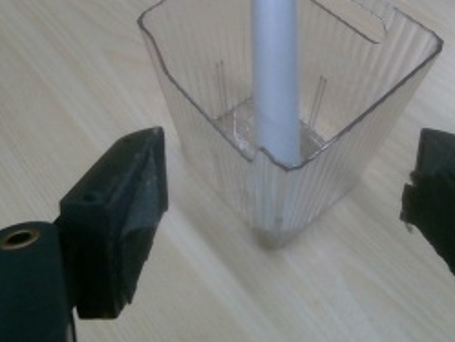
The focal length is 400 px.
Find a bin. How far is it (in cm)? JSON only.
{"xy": [296, 103], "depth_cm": 20.4}
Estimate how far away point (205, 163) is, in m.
0.230
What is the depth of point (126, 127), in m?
0.279
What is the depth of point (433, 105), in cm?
30.0
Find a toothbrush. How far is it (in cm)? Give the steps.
Pixel: (275, 35)
Endpoints: (253, 38), (297, 36)
Span in the image = sqrt((297 - 253)^2 + (38 - 36)^2) = 44 px
Physical span: about 2.2 cm
Depth = focal length * physical span / span in the image = 400 * 2.2 / 44 = 20.0 cm
